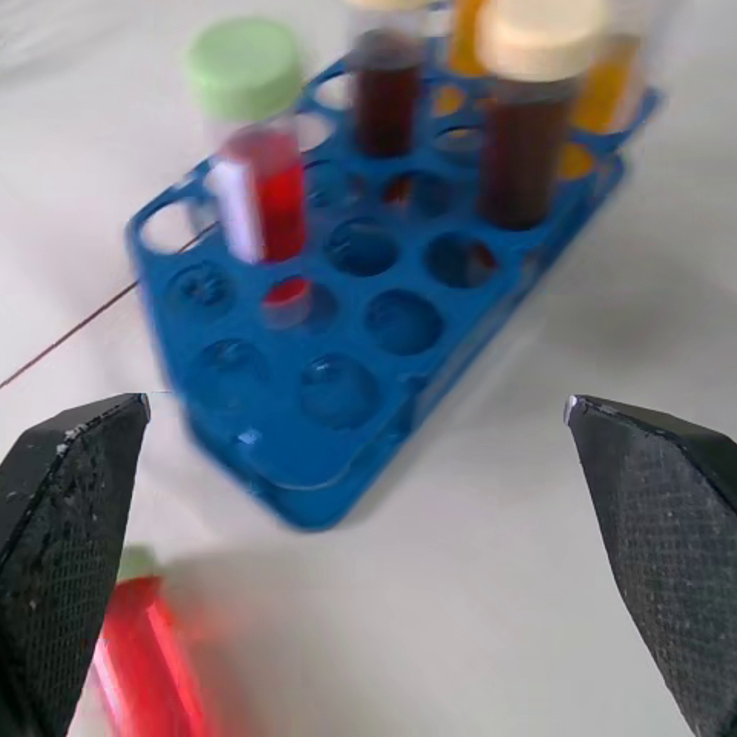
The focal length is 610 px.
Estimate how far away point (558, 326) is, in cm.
25.4
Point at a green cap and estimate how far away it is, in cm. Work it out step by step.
Position in the image: (244, 60)
Endpoints: (192, 86), (299, 51)
Span in the image = √((299 - 192)² + (86 - 51)²) = 113 px
Physical span ≈ 3.2 cm
Distance = focal length · physical span / span in the image = 610 · 3.2 / 113 = 17.3 cm
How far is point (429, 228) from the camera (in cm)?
23.0
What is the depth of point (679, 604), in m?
0.072
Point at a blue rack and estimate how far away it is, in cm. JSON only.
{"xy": [306, 407], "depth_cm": 20.0}
